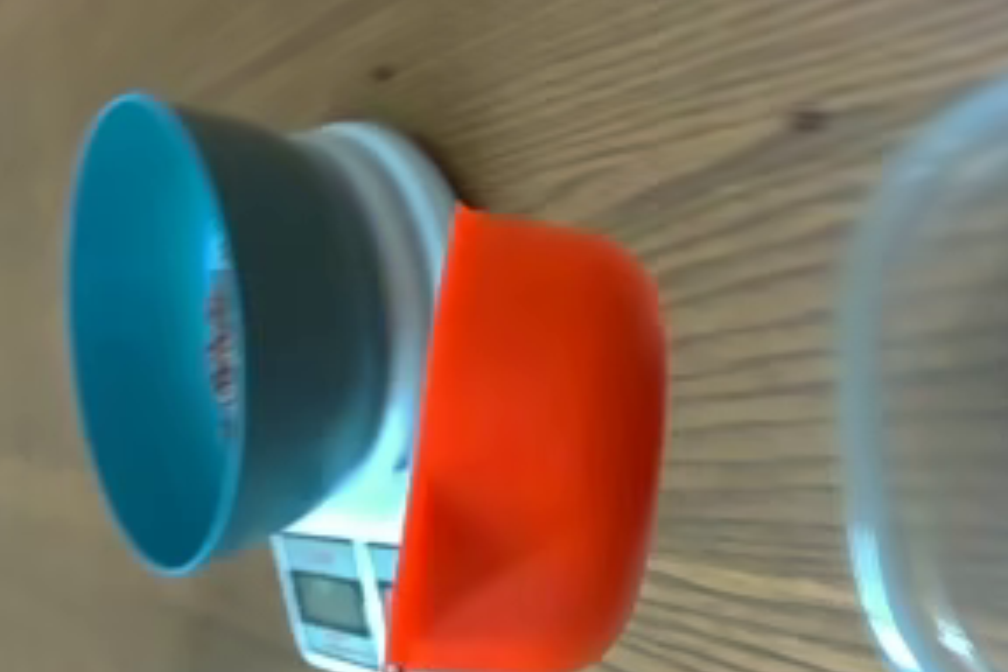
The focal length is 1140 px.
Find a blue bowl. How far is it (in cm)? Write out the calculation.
Pixel: (260, 435)
Opposite edges: (202, 112), (249, 543)
Size in the image = √((249 - 202)² + (543 - 112)²) = 434 px
Actual size ≈ 13.7 cm
Distance = focal length · actual size / size in the image = 1140 · 13.7 / 434 = 36.0 cm
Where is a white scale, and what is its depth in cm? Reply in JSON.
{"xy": [337, 551], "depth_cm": 46.0}
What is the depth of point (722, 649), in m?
0.323
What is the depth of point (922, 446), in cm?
24.7
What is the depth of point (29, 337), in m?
0.879
